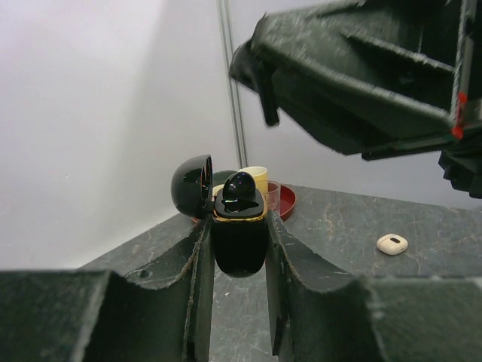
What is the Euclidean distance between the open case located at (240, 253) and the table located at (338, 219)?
25.2 in
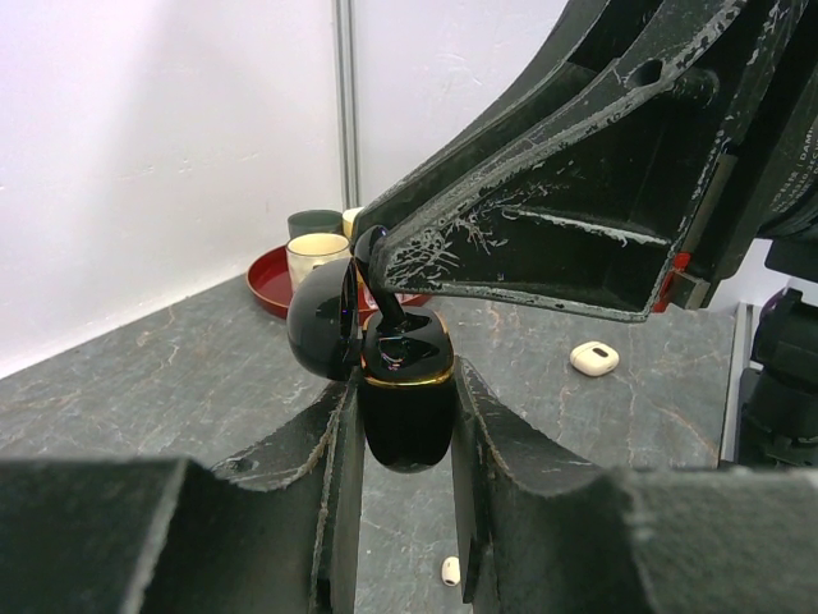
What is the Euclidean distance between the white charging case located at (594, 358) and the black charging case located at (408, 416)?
19.9 in
